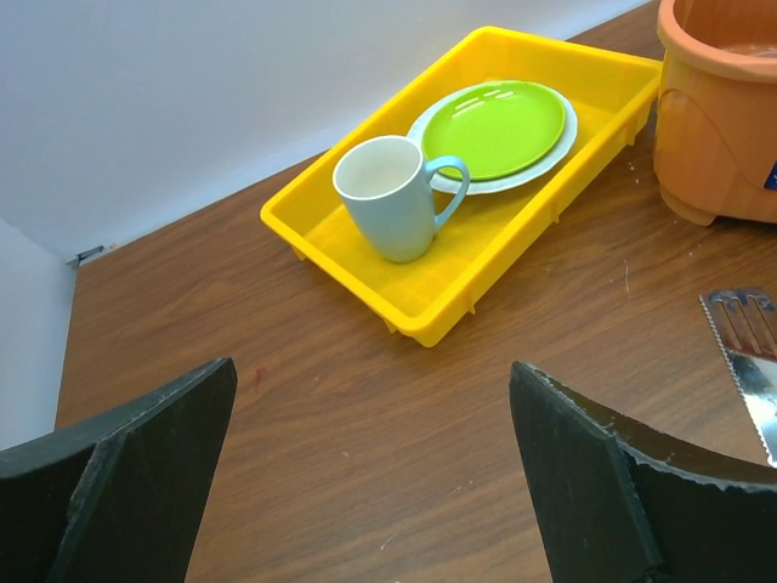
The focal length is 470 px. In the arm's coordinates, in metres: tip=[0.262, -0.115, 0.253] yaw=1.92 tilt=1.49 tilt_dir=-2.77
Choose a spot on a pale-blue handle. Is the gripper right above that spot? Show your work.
Pale-blue handle: pixel (432, 167)
Going straight down, the gripper lands at: (478, 526)
Error right in the picture ≈ 0.006 m, ignoring height (the point only appears left of the landing spot because of the viewpoint)
Error up in the picture ≈ 0.265 m
Picture right, in the arm's axes = (cos(yaw), sin(yaw)) = (cos(1.92), sin(1.92)) = (-0.342, 0.940)
Picture up, in the arm's axes = (-sin(yaw), cos(yaw)) = (-0.940, -0.342)
Move = error right · picture right + error up · picture up = 0.006 · (-0.342, 0.940) + 0.265 · (-0.940, -0.342) = (-0.251, -0.085) m
Target = tip + move = (0.262, -0.115) + (-0.251, -0.085) = (0.011, -0.200) m
Distance to move = √((-0.251)² + (-0.085)²) = 0.265 m
Lined up (within 0.02 m)? 0.265 ≥ 0.02, so no
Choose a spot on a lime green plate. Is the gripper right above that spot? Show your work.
Lime green plate: pixel (503, 126)
Going straight down, the gripper lands at: (478, 526)
Error right in the picture ≈ 0.077 m
Error up in the picture ≈ 0.373 m
Picture right, in the arm's axes = (cos(yaw), sin(yaw)) = (cos(1.92), sin(1.92)) = (-0.342, 0.940)
Picture up, in the arm's axes = (-sin(yaw), cos(yaw)) = (-0.940, -0.342)
Move = error right · picture right + error up · picture up = 0.077 · (-0.342, 0.940) + 0.373 · (-0.940, -0.342) = (-0.377, -0.055) m
Target = tip + move = (0.262, -0.115) + (-0.377, -0.055) = (-0.115, -0.170) m
Distance to move = √((-0.377)² + (-0.055)²) = 0.381 m
Lined up (within 0.02 m)? 0.381 ≥ 0.02, so no
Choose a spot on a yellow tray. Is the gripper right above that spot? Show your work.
Yellow tray: pixel (421, 296)
Going straight down, the gripper lands at: (478, 526)
Error right in the picture ≈ -0.030 m
Error up in the picture ≈ 0.202 m
Picture right, in the arm's axes = (cos(yaw), sin(yaw)) = (cos(1.92), sin(1.92)) = (-0.342, 0.940)
Picture up, in the arm's axes = (-sin(yaw), cos(yaw)) = (-0.940, -0.342)
Move = error right · picture right + error up · picture up = -0.030 · (-0.342, 0.940) + 0.202 · (-0.940, -0.342) = (-0.180, -0.097) m
Target = tip + move = (0.262, -0.115) + (-0.180, -0.097) = (0.082, -0.212) m
Distance to move = √((-0.180)² + (-0.097)²) = 0.204 m
Lined up (within 0.02 m)? 0.204 ≥ 0.02, so no
